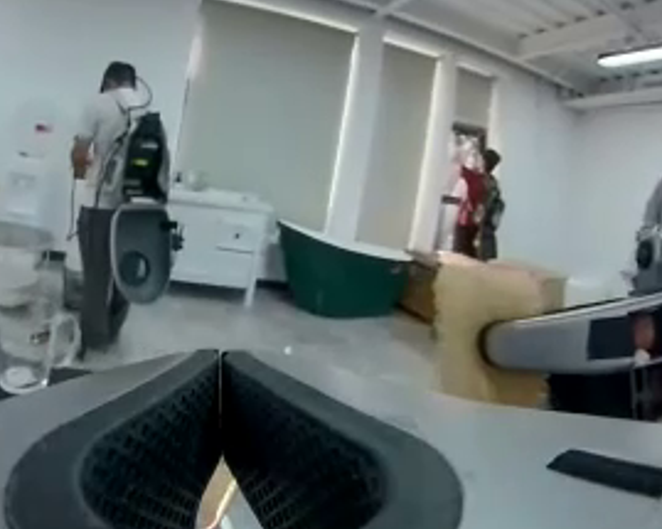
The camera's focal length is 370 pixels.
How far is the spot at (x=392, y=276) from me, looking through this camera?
11.0 ft.
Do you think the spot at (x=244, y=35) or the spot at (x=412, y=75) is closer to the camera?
The spot at (x=244, y=35) sits closer.
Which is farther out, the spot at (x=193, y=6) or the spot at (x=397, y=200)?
The spot at (x=397, y=200) is deeper.
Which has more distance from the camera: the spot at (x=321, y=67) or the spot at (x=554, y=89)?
The spot at (x=554, y=89) is more distant.
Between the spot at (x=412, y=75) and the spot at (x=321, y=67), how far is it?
Looks like 3.3 ft.
